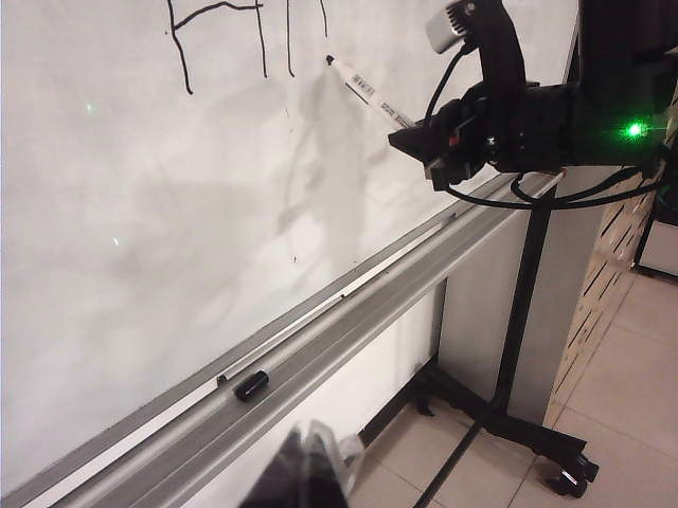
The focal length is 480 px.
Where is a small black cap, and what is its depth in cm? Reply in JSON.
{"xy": [251, 384], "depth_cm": 46.9}
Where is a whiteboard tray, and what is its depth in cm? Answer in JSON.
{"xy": [349, 328], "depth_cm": 55.5}
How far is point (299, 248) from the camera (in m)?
0.496
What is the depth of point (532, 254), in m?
1.254
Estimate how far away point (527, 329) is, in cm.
137.6
